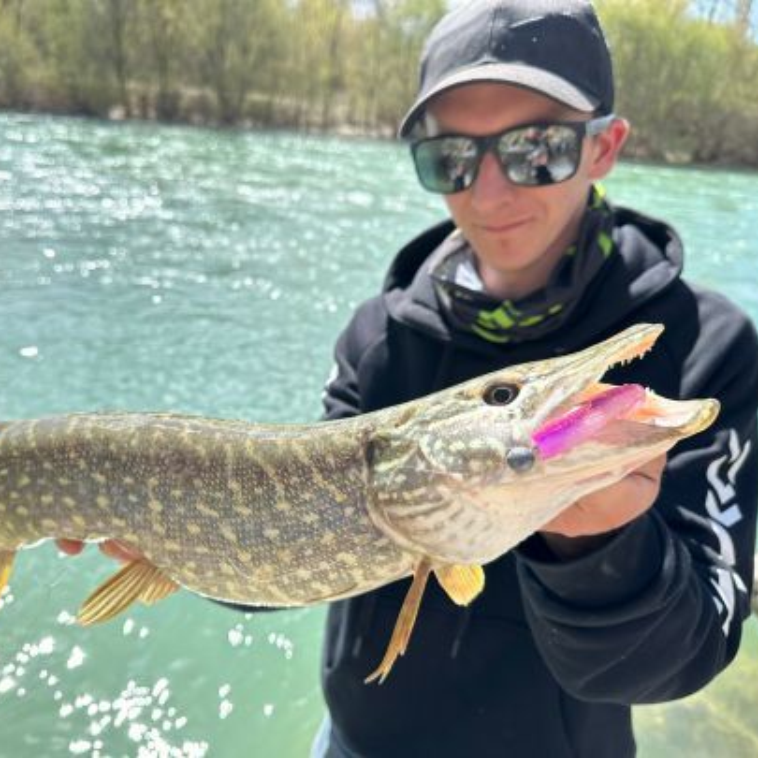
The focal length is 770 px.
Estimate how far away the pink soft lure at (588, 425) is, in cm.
33.4
